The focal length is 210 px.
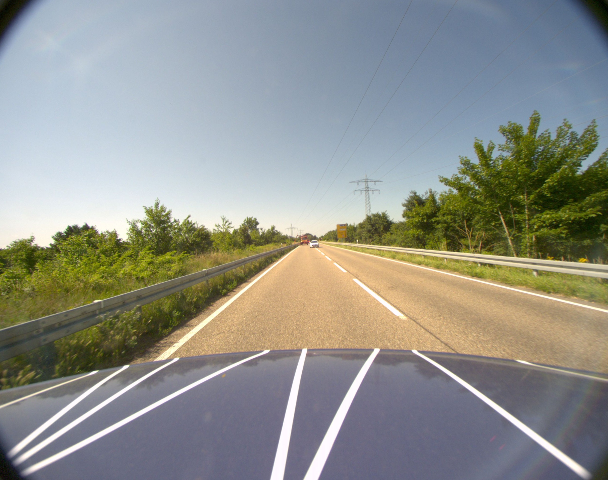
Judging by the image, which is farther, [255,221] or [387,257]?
[255,221]

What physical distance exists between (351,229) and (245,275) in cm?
5853

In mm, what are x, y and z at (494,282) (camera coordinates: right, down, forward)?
(6119, 1295, 6909)

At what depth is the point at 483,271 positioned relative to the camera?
26.2 feet

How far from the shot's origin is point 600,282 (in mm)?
4820

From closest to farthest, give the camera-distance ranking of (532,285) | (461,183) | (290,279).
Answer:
(532,285), (290,279), (461,183)

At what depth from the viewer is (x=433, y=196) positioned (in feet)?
71.4

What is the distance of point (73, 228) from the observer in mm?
70862

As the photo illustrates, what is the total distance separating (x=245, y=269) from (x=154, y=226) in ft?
30.7

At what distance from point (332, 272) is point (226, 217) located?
65.8 feet

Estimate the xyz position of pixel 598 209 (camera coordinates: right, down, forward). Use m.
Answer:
(14.77, -1.65, 10.74)

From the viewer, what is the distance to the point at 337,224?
5040cm

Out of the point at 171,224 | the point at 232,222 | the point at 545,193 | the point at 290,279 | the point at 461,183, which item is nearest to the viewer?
the point at 290,279

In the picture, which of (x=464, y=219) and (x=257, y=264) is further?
(x=464, y=219)

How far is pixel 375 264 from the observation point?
1344cm

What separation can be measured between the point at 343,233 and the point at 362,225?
518 cm

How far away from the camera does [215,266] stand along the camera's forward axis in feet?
48.3

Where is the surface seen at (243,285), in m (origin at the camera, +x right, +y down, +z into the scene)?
(-2.33, 1.61, 8.04)

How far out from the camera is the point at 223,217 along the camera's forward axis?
26379 mm

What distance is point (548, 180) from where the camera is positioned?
450 inches

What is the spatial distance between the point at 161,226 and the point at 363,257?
50.6ft

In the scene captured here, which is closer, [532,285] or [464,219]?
[532,285]

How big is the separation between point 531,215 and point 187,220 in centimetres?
2485
